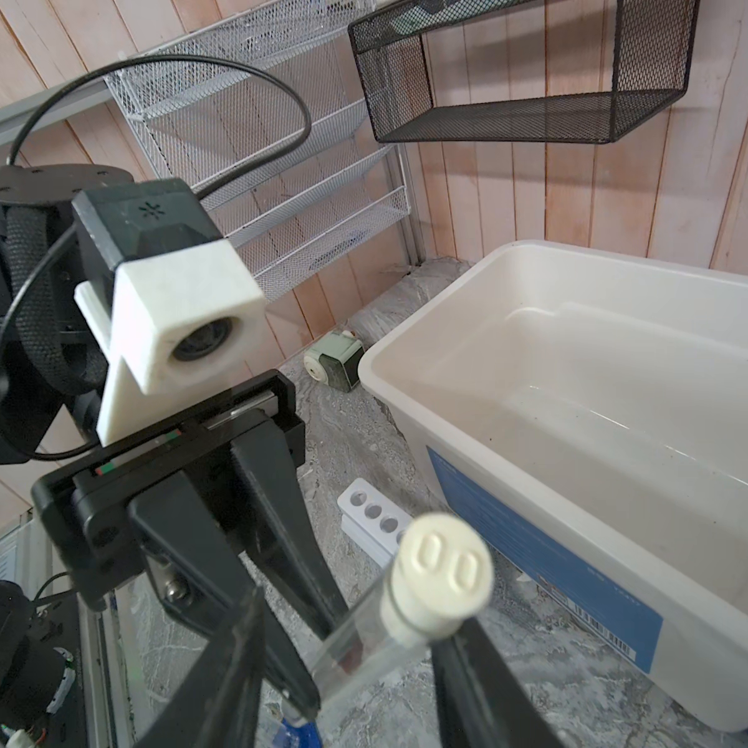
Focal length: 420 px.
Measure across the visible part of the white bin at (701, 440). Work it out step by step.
True size ≈ 26.9 cm
Opposite edges: (638, 667), (707, 270)
Size in pixels = √((707 − 638)² + (667 − 270)²) = 403 px
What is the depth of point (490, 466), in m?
0.256
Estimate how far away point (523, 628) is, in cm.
33.8
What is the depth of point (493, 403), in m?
0.492
